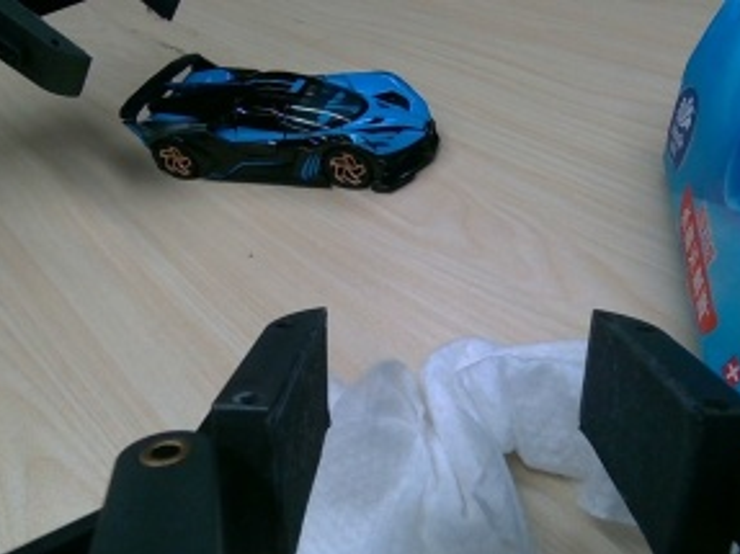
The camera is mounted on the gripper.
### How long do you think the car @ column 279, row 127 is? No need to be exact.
6 in.

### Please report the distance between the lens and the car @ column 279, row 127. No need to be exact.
10 in.

